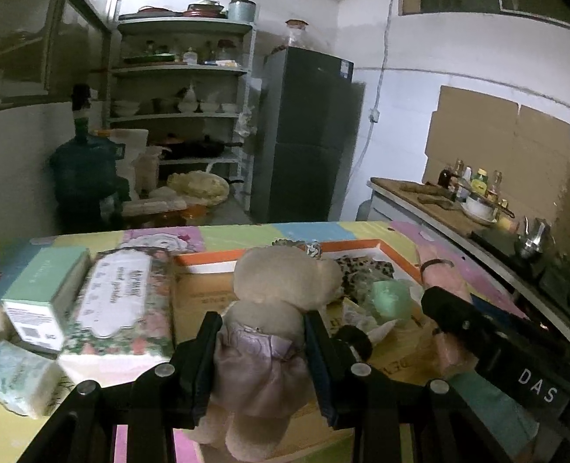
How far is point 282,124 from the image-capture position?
70.07 inches

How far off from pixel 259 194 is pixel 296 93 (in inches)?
33.66

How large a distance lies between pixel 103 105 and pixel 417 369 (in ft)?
6.594

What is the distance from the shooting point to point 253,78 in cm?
200.1

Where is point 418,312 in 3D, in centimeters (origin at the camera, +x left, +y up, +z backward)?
(-16.7, -9.7, -29.2)

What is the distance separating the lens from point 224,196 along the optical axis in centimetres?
127.9

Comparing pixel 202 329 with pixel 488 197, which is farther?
pixel 488 197

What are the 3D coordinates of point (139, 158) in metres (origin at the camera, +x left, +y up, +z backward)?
(0.710, 0.370, -1.148)

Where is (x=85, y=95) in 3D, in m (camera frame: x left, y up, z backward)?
(0.665, 0.484, -0.637)

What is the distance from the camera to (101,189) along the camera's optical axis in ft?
2.570

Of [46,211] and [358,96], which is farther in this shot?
[358,96]

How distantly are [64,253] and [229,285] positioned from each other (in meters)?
0.185

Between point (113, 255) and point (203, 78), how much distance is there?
203.8 cm

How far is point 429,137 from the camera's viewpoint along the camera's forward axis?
1442 millimetres

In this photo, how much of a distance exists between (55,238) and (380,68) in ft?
7.252

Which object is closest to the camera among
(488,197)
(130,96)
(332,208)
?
(488,197)

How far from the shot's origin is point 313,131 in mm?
1907

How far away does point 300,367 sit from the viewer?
0.096 meters

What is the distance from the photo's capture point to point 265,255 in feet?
0.426

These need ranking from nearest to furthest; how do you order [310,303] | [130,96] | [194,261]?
[310,303]
[194,261]
[130,96]

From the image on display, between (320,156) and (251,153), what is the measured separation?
0.582 meters

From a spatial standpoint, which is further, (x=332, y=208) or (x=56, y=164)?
(x=332, y=208)

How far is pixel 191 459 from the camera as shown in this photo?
0.399ft
